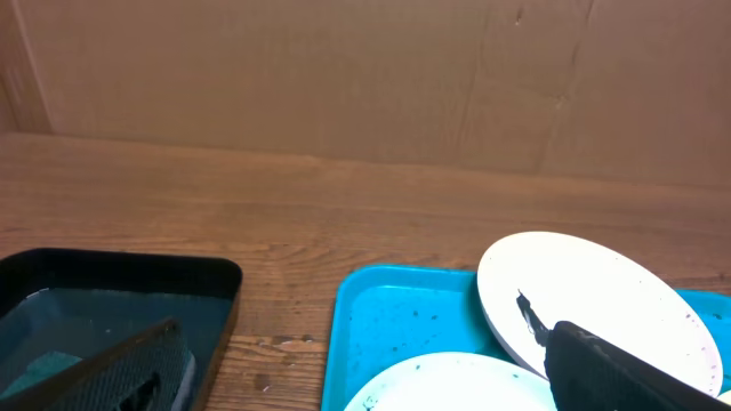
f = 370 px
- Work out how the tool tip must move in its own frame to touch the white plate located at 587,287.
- right 213 millimeters; down 154 millimeters; forward 215 millimeters
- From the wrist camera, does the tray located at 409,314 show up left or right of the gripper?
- right
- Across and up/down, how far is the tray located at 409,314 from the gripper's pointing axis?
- right 37 millimeters; down 155 millimeters
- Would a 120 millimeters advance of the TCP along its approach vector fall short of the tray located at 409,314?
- yes
